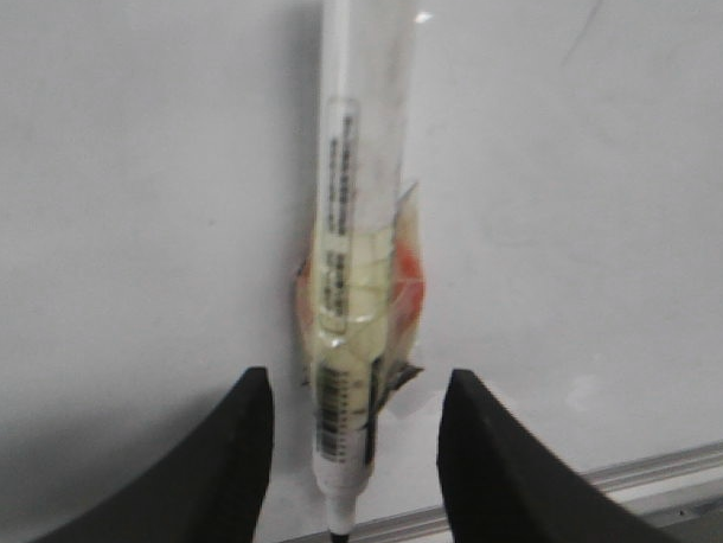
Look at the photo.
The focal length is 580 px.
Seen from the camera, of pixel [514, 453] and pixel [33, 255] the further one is pixel [33, 255].
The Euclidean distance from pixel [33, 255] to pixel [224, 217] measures four centimetres.
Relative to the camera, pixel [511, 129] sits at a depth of thirteen centimetres.
